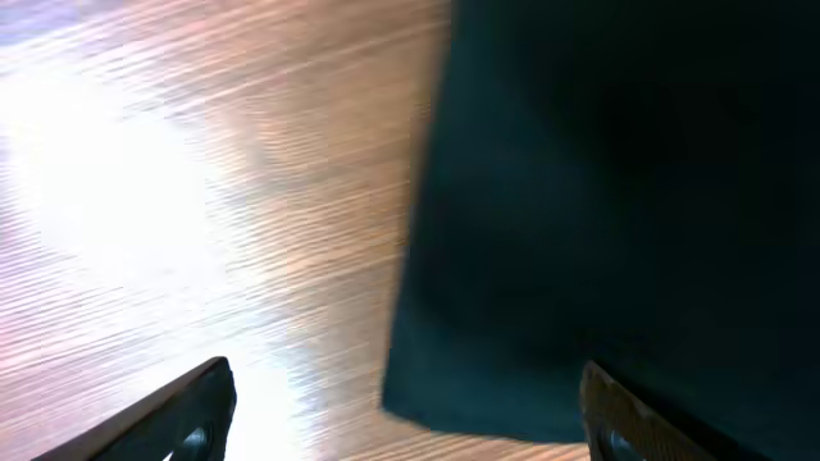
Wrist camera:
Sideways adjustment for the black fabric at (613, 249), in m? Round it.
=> right by 0.12
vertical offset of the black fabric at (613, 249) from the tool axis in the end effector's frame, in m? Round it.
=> down by 0.04
